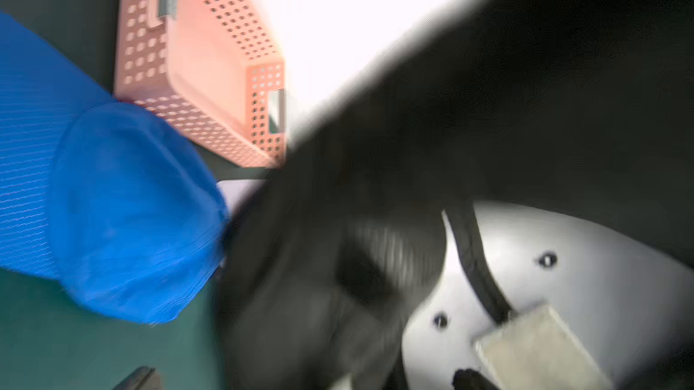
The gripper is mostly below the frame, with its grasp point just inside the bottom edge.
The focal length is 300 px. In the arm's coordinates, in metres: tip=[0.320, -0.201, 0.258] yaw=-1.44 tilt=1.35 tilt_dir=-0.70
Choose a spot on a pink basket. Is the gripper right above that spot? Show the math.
Pink basket: at (199, 68)
Going straight down, the gripper lands: left of the image
Gap right in the image ≈ 0.211 m
Gap up in the image ≈ 0.322 m
Image right, in the arm's axes = (cos(yaw), sin(yaw)) = (cos(-1.44), sin(-1.44)) = (0.130, -0.991)
Image up, in the arm's axes = (-sin(yaw), cos(yaw)) = (0.991, 0.130)
Move = gap right * image right + gap up * image up = 0.211 * (0.130, -0.991) + 0.322 * (0.991, 0.130) = (0.347, -0.167) m
Target = tip + move = (0.320, -0.201) + (0.347, -0.167) = (0.667, -0.368) m
Distance to move = sqrt(0.347^2 + (-0.167)^2) = 0.385 m
Lined up (within 0.02 m)? 0.385 >= 0.02, so no
